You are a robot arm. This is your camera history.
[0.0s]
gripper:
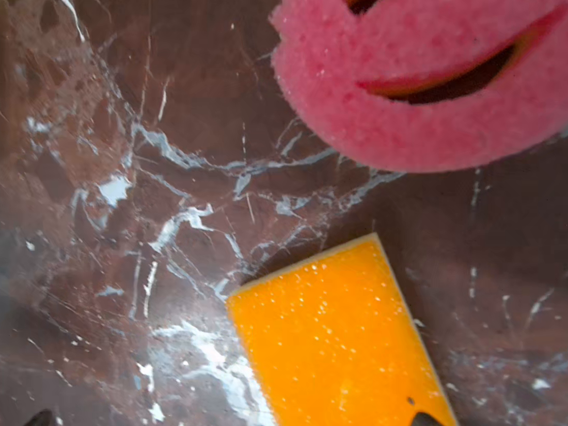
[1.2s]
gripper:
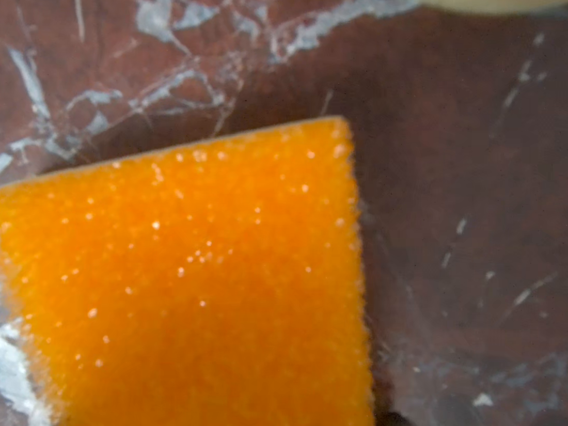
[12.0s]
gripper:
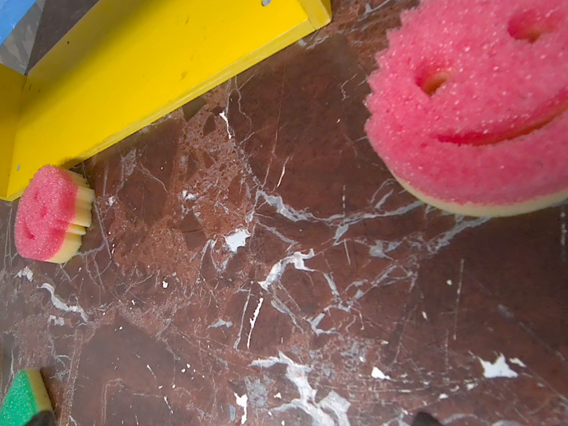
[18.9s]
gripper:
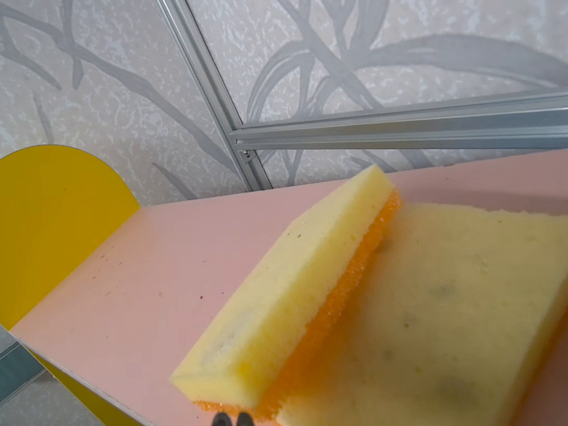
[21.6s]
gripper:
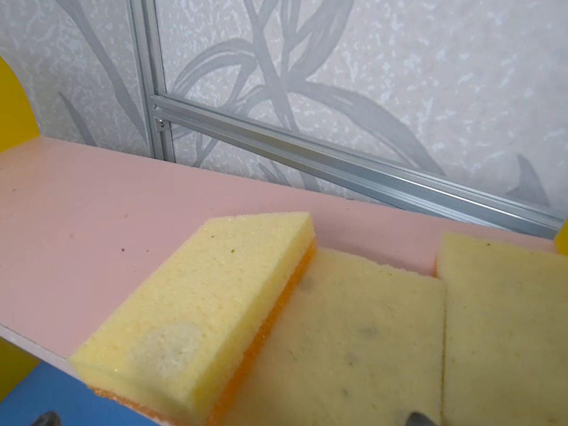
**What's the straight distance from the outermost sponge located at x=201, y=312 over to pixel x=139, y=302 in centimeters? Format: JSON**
{"estimate_cm": 4}

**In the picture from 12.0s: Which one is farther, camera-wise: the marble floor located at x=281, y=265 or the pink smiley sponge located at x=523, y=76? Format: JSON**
{"estimate": "marble floor"}

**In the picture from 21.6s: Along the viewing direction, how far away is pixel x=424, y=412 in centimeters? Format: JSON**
{"estimate_cm": 13}

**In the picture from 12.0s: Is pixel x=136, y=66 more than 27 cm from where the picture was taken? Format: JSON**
{"estimate": true}

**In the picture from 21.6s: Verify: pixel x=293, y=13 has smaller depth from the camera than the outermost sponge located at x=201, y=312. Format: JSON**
{"estimate": false}

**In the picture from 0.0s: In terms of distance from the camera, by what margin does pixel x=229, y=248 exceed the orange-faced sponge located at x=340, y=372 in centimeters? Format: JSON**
{"estimate_cm": 2}

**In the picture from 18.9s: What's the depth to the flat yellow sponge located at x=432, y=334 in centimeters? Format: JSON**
{"estimate_cm": 13}

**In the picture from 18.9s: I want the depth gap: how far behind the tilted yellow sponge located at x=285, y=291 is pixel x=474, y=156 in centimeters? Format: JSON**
{"estimate_cm": 24}

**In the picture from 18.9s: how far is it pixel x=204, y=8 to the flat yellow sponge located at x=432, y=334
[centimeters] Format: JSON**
{"estimate_cm": 53}

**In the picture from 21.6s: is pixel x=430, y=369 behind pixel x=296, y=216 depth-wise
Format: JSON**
{"estimate": false}

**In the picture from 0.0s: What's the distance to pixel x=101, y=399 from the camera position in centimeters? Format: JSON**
{"estimate_cm": 20}

